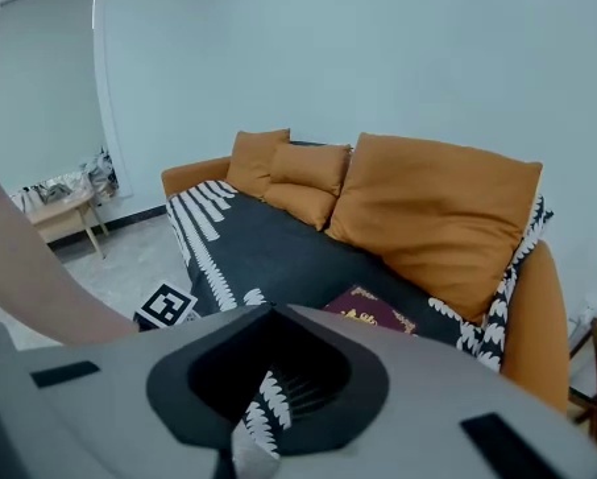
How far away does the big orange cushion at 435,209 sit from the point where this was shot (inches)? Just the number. 17.3
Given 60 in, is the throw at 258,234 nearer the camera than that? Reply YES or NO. YES
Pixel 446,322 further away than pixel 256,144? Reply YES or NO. NO
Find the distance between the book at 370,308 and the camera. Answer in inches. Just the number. 15.1
